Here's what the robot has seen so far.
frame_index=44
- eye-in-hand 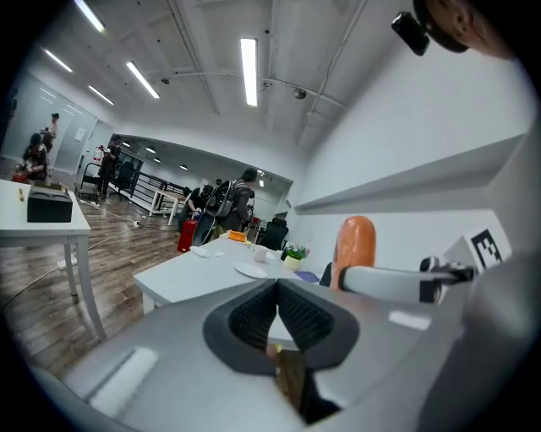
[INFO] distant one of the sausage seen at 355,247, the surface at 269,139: The surface at 269,139.
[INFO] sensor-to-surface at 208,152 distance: 2.77 m.
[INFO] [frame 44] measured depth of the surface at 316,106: 1.67 m.
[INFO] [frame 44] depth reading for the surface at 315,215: 1.88 m.
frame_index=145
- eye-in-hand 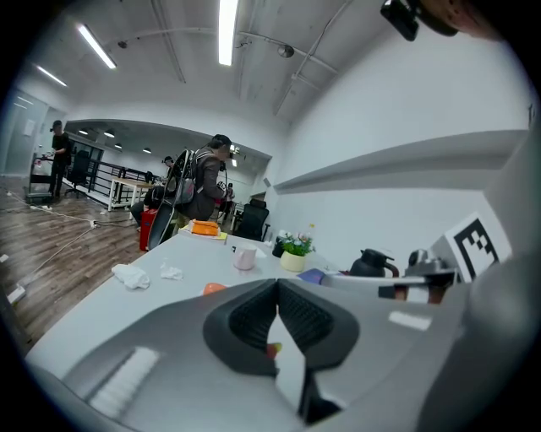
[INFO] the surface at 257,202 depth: 2.41 m.
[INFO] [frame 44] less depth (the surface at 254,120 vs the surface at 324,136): The surface at 324,136.
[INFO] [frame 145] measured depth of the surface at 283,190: 2.30 m.
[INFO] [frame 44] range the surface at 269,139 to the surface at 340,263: 3.42 m.
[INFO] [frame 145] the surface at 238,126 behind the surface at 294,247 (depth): 1.65 m.
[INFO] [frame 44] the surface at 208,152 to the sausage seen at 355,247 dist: 3.53 m.
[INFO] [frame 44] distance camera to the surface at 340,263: 0.12 m.
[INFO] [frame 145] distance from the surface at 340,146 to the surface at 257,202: 1.77 m.
